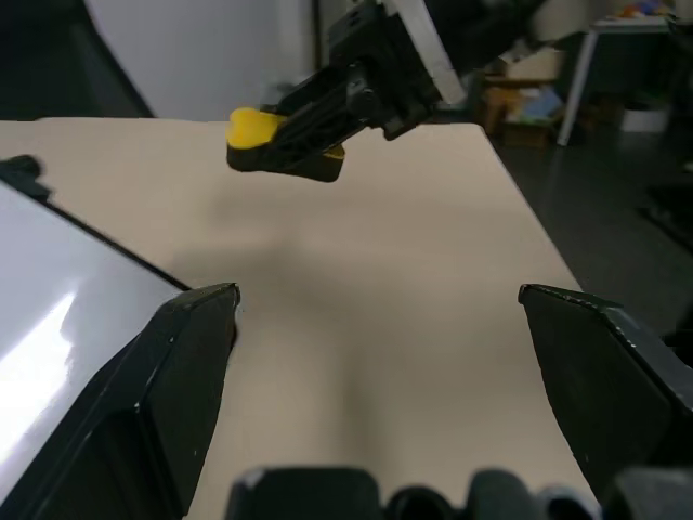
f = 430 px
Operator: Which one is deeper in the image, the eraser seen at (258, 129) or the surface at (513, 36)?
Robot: eraser seen at (258, 129)
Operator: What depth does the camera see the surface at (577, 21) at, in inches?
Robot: 7.0
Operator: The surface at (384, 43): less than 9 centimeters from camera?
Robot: No
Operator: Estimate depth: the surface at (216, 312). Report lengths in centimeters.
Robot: 8.8
